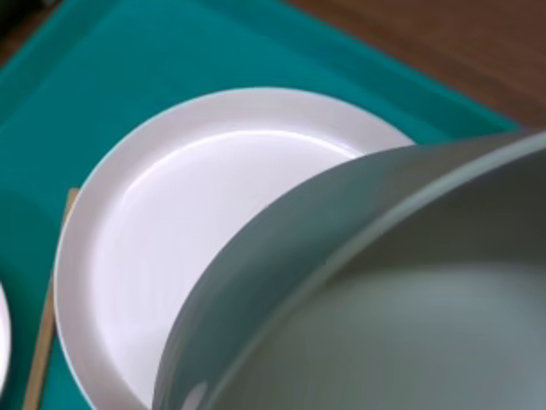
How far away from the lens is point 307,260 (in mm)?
77

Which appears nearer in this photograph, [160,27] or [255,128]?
[255,128]

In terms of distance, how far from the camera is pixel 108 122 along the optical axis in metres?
0.304

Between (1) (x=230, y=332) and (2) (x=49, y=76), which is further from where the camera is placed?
(2) (x=49, y=76)

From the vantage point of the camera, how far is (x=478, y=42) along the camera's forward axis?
0.342 metres

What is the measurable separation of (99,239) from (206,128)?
77 millimetres

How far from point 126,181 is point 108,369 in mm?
91

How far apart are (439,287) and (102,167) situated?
0.581 feet

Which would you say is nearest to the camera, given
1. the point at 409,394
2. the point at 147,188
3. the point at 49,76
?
the point at 409,394

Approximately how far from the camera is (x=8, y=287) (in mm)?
264

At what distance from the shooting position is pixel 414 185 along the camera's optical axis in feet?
0.245

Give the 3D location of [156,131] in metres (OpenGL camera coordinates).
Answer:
(-0.057, 0.036, -0.283)

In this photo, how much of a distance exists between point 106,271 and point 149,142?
6.7 cm

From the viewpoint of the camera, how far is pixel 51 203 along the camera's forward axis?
28.4 centimetres

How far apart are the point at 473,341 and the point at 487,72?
22.6cm

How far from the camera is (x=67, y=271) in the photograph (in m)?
0.249

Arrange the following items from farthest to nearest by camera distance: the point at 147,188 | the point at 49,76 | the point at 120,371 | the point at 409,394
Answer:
the point at 49,76
the point at 147,188
the point at 120,371
the point at 409,394

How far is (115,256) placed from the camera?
0.267 meters

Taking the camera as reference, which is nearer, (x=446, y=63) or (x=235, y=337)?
(x=235, y=337)

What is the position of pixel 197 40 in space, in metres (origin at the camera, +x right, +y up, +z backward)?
(-0.043, 0.092, -0.329)

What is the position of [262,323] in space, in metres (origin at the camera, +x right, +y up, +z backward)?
(-0.002, -0.015, -0.073)

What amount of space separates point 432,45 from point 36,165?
22.1 cm

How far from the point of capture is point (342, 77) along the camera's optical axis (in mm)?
325
